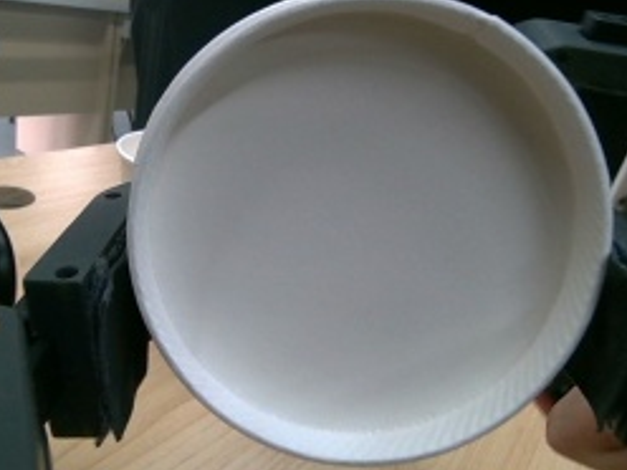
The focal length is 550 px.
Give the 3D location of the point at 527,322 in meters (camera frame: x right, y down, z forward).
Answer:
(0.034, 0.014, 0.090)

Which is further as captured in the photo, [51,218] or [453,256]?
[51,218]

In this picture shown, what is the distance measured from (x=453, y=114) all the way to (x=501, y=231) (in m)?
0.020

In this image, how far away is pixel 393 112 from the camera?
0.285 feet

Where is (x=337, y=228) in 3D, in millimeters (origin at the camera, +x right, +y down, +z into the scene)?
(4, -1, 90)

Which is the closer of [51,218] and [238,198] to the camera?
[238,198]

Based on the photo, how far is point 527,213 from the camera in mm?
90

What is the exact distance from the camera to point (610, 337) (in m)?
0.085

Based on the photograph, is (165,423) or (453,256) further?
(165,423)

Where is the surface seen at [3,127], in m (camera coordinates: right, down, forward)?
(-1.270, -0.440, 2.156)

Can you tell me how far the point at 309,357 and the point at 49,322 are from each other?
0.040 metres

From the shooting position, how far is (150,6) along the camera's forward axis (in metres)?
1.550

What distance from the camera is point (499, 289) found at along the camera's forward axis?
0.091 meters

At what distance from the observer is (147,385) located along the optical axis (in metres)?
0.298

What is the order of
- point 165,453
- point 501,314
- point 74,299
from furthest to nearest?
1. point 165,453
2. point 501,314
3. point 74,299

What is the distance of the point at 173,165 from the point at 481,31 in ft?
0.164

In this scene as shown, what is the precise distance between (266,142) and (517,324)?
0.162 ft

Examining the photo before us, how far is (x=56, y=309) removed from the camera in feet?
0.231

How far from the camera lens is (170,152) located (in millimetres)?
83

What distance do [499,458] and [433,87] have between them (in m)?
0.279

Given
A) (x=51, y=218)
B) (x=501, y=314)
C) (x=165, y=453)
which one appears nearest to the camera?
(x=501, y=314)

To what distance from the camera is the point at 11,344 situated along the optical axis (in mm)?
64
